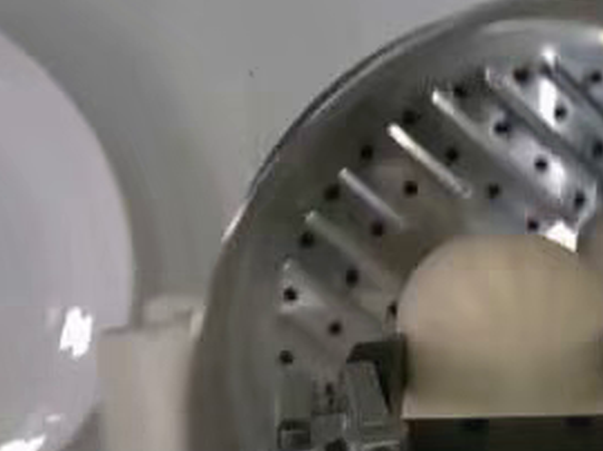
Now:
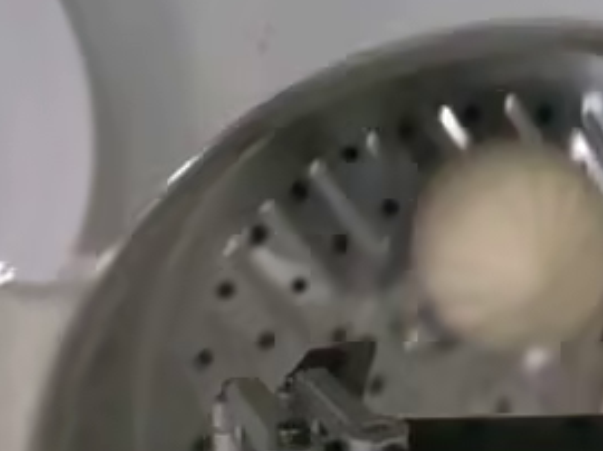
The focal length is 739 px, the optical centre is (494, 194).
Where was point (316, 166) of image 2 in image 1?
[343, 171]
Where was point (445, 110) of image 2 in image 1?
[437, 94]
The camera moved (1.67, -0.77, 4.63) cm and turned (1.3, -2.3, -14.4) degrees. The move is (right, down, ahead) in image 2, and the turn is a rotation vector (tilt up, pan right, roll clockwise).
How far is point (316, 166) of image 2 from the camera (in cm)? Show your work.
Same point in image 1: (343, 171)
Lens distortion: small
Corrected for the turn = (343, 171) rotated by (-1.3, 2.3, 14.4) degrees = (382, 155)
Disparity in x = 382 - 316 = 66 px
Pixels from centre = 382 - 494 = -112 px
Depth = (focal length * move right - pixels from centre * move ahead) / disparity = (739 * 1.67 - (-112) * 4.63) / 66 = (1234.13 - (-518.56)) / 66 = 1752.69 / 66 = 26.6 cm
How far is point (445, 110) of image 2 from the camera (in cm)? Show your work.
Same point in image 1: (437, 94)
Lens distortion: small
Corrected for the turn = (437, 94) rotated by (-1.3, 2.3, 14.4) degrees = (491, 104)
Disparity in x = 491 - 445 = 46 px
Pixels from centre = 491 - 494 = -3 px
Depth = (focal length * move right - pixels from centre * move ahead) / disparity = (739 * 1.67 - (-3) * 4.63) / 46 = (1234.13 - (-13.89)) / 46 = 1248.02 / 46 = 27.1 cm
